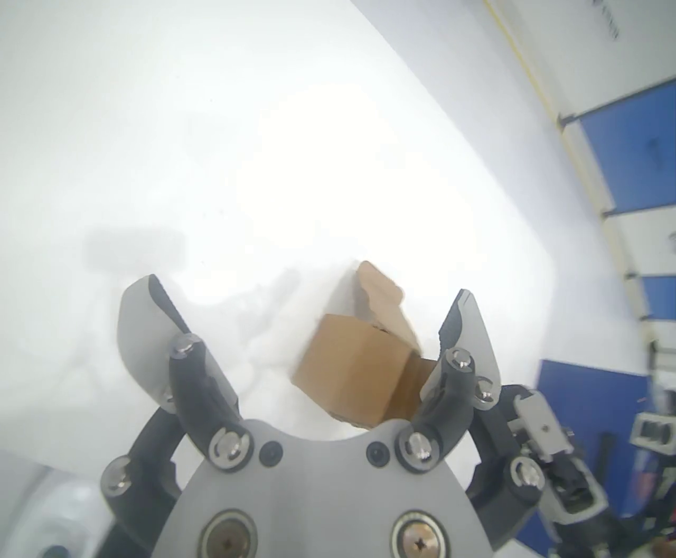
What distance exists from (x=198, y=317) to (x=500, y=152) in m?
2.26

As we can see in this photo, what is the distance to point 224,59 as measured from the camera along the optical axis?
242 mm

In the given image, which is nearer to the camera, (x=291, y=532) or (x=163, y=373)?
(x=291, y=532)

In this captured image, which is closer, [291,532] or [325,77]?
[291,532]

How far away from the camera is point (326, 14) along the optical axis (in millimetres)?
301

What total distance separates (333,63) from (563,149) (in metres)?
3.25

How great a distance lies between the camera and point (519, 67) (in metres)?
1.99

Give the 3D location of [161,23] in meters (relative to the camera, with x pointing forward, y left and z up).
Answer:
(0.213, 0.156, 0.239)

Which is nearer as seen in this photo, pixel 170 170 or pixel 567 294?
pixel 170 170

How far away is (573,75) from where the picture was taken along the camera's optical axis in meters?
1.92

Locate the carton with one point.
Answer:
(354, 374)

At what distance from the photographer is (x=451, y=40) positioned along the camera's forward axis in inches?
60.98

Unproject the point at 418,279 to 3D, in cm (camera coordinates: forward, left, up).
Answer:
(36.9, -13.2, -0.1)

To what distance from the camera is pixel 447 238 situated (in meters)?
0.41

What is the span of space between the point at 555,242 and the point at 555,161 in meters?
0.79

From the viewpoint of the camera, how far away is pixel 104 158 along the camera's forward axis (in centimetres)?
19.2

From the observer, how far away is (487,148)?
66.33 inches

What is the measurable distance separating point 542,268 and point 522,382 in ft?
0.87
